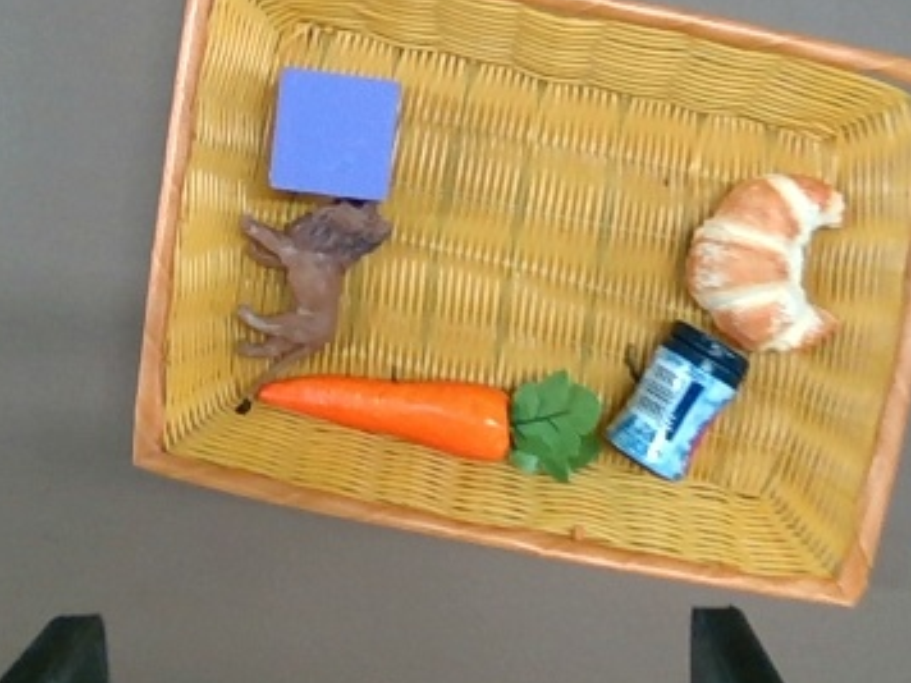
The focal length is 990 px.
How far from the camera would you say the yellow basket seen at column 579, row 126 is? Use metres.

around 0.560 m

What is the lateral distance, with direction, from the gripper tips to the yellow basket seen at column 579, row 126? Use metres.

0.077 m right

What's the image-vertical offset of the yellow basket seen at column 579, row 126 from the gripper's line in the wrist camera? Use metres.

0.091 m up

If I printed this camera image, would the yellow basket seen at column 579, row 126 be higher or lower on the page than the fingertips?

higher

